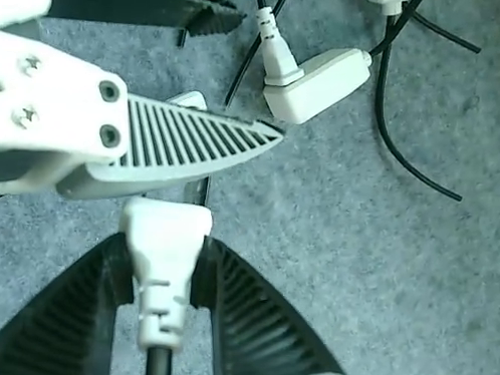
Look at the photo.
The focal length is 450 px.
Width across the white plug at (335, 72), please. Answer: 2.8 centimetres
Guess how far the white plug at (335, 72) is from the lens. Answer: 23.6 centimetres
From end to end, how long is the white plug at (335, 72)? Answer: 6.0 centimetres
